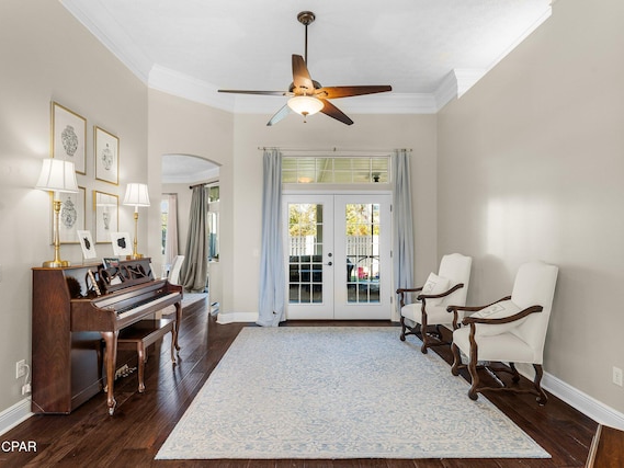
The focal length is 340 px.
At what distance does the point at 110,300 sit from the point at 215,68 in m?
3.24

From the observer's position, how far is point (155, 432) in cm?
236

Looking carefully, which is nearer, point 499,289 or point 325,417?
point 325,417

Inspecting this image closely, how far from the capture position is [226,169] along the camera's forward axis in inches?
211

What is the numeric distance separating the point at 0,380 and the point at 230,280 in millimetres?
3181

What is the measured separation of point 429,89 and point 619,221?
11.6ft

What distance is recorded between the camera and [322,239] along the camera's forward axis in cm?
553

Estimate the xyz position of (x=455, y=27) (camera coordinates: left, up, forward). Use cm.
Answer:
(-152, 218, 365)

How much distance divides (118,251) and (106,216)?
0.39m

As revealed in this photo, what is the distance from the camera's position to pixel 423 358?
378cm

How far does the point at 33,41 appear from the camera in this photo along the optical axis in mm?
2612

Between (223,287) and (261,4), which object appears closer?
(261,4)

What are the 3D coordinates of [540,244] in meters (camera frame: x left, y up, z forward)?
(-2.05, -0.10, 3.12)

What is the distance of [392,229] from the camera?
5515 mm

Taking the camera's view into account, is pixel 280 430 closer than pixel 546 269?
Yes

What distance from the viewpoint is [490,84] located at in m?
3.89

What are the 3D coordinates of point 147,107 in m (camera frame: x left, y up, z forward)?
(2.15, 1.64, 4.46)

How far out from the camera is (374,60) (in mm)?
4306

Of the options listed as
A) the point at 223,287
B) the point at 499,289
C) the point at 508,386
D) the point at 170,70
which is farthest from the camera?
the point at 223,287

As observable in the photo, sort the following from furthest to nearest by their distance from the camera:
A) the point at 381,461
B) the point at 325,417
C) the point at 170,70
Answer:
the point at 170,70
the point at 325,417
the point at 381,461

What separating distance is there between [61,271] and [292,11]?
3065 millimetres

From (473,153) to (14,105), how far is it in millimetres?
4573

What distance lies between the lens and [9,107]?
2.41 metres
